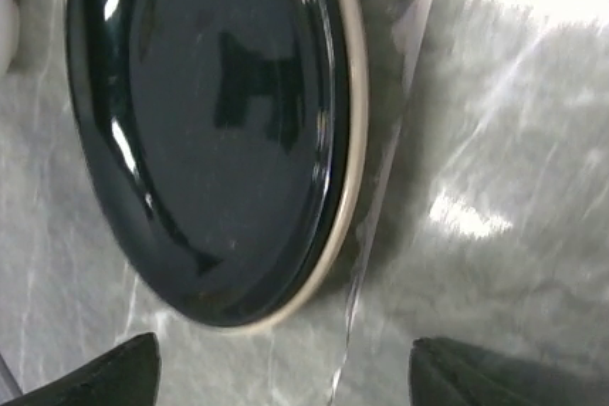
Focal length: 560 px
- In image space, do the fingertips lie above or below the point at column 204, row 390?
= above
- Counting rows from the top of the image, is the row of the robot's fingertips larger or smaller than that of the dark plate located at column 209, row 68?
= larger
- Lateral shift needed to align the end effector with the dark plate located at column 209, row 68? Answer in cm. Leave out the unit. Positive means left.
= +2.3
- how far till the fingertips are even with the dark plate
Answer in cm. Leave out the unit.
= 7.8
